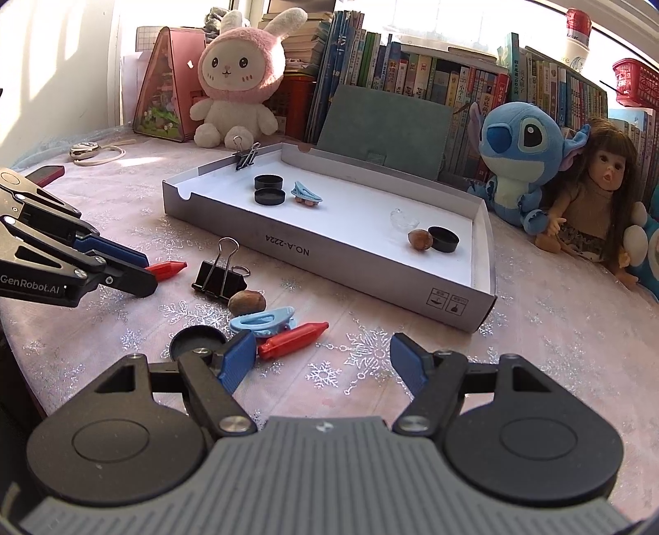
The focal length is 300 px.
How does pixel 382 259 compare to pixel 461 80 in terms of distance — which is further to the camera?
pixel 461 80

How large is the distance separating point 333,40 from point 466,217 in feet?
1.360

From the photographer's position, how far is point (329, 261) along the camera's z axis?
217 millimetres

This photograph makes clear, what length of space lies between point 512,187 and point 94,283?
0.480 m

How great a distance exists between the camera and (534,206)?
0.360m

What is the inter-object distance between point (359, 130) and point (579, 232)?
1.321 feet

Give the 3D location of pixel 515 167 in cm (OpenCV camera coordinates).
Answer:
(26.5, -13.3, 35.6)

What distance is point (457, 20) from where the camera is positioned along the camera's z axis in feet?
1.824

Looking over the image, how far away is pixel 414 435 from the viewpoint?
0.053 meters

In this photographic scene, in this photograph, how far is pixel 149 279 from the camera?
0.178 m

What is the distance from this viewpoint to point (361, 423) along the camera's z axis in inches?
2.23

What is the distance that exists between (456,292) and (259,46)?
48.2cm

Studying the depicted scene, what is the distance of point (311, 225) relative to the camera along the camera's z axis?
28.9 cm

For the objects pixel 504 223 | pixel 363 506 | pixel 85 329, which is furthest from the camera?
pixel 504 223

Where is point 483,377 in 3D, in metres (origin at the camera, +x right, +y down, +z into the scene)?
(0.048, 0.035, 0.080)

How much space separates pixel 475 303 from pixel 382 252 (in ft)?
0.339

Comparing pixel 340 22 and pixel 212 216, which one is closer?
pixel 212 216

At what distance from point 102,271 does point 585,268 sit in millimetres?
521

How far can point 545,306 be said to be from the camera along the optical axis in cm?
23.7

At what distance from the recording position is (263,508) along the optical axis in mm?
35

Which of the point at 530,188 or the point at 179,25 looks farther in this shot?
the point at 179,25

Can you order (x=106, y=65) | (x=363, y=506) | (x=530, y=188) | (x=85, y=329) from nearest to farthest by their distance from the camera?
(x=363, y=506), (x=85, y=329), (x=530, y=188), (x=106, y=65)

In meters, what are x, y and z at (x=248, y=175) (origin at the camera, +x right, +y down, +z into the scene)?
(-0.099, -0.111, 0.376)
